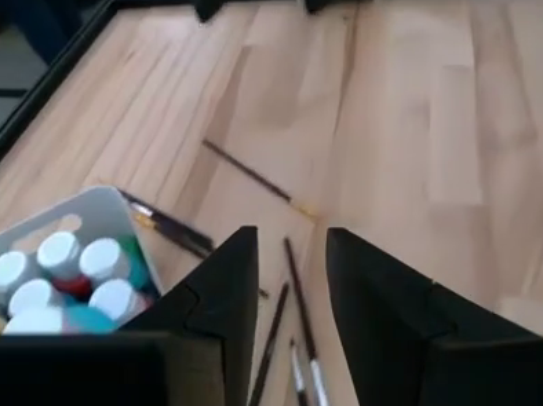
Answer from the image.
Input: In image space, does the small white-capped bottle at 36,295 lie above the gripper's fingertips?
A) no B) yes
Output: A
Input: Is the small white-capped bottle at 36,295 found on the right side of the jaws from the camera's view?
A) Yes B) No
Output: B
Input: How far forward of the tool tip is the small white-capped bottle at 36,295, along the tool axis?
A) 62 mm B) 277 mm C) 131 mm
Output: C
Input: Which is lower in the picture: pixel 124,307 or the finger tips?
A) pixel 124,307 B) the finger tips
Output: A
